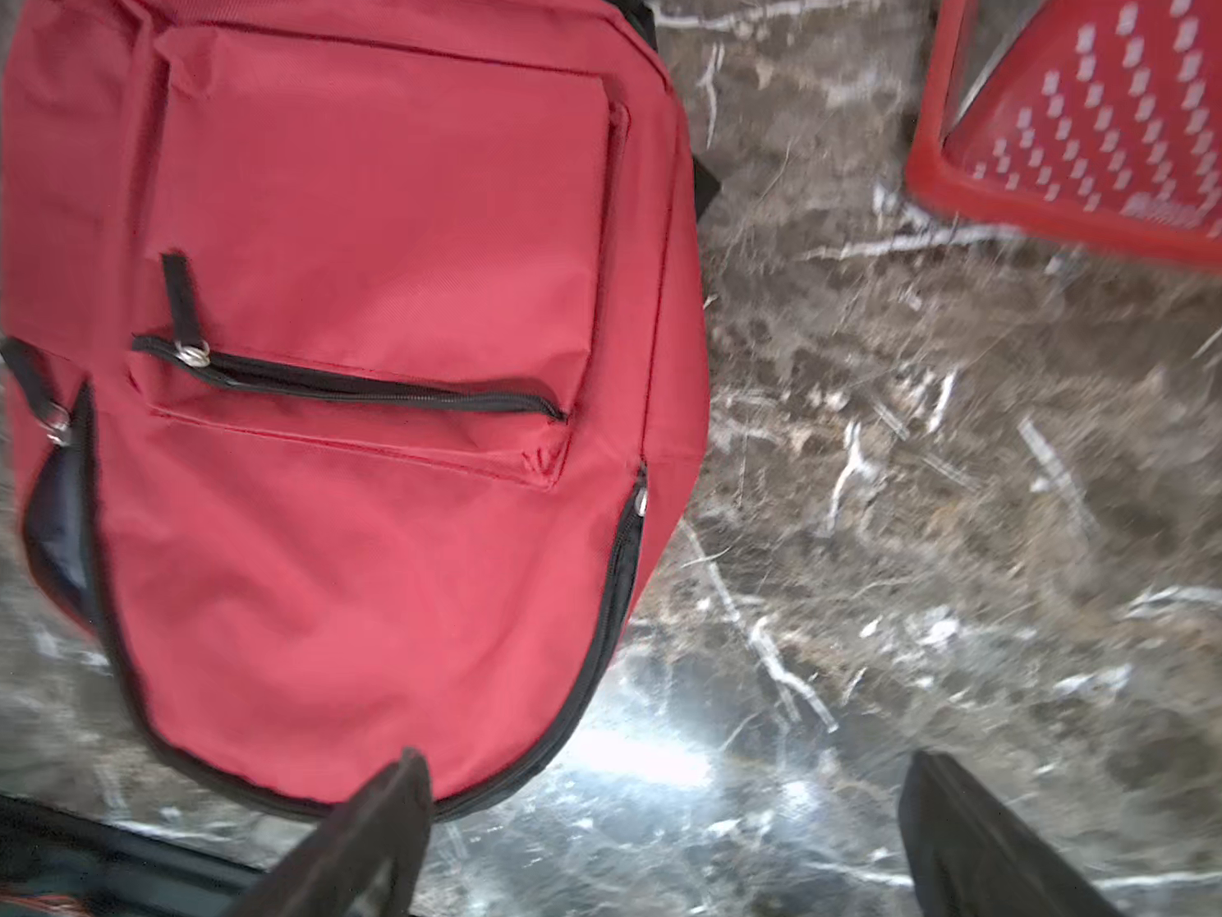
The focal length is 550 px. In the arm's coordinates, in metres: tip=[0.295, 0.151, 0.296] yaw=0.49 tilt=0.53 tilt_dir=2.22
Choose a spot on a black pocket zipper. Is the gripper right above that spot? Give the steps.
Black pocket zipper: at (236, 373)
Spot straight below the gripper: (708, 576)
Gap right in the picture: about -0.243 m
Gap up in the picture: about 0.107 m
Picture right, in the arm's axes = (cos(yaw), sin(yaw)) = (cos(0.49), sin(0.49)) = (0.882, 0.471)
Picture up, in the arm's axes = (-sin(yaw), cos(yaw)) = (-0.471, 0.882)
Move = gap right * picture right + gap up * picture up = -0.243 * (0.882, 0.471) + 0.107 * (-0.471, 0.882) = (-0.265, -0.020) m
Goal = tip + move = (0.295, 0.151) + (-0.265, -0.020) = (0.030, 0.131) m
Length of the move = sqrt((-0.265)^2 + (-0.020)^2) = 0.266 m
Lined up (within 0.02 m)? 0.266 >= 0.02, so no
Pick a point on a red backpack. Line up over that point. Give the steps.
Red backpack: at (356, 301)
Spot straight below the gripper: (708, 576)
Gap right in the picture: about -0.178 m
Gap up in the picture: about 0.142 m
Picture right, in the arm's axes = (cos(yaw), sin(yaw)) = (cos(0.49), sin(0.49)) = (0.882, 0.471)
Picture up, in the arm's axes = (-sin(yaw), cos(yaw)) = (-0.471, 0.882)
Move = gap right * picture right + gap up * picture up = -0.178 * (0.882, 0.471) + 0.142 * (-0.471, 0.882) = (-0.224, 0.041) m
Goal = tip + move = (0.295, 0.151) + (-0.224, 0.041) = (0.071, 0.192) m
Length of the move = sqrt((-0.224)^2 + 0.041^2) = 0.228 m
Lined up before the move (within 0.02 m)? 0.228 >= 0.02, so no
